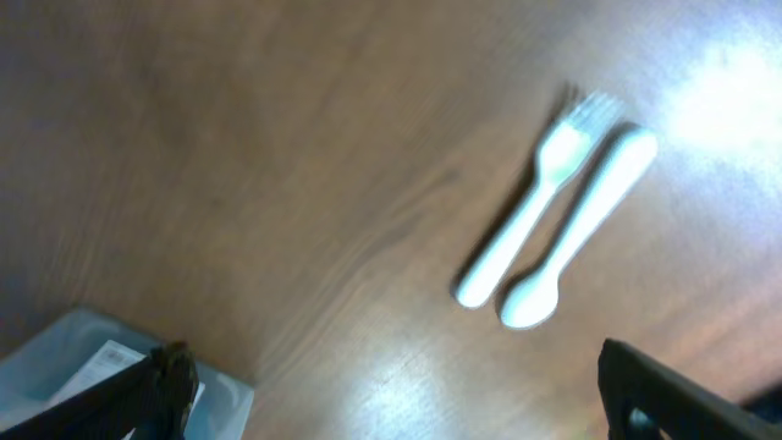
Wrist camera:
- hmm, the white fork @ column 571, row 141... left of my hand or right?
[A] left
[B] right
- B
- The white fork @ column 571, row 141: how far above or below the gripper axis, as the wrist camera sees it?
- 0.7in up
- how far ahead along the gripper direction is the white spoon @ column 533, row 297
[A] 3.2in
[B] 6.1in
[C] 11.7in
[D] 22.3in
- B
- Forward distance along the approach axis, fingertips to the white fork @ column 571, row 141?
[A] 3.2in
[B] 6.0in
- B
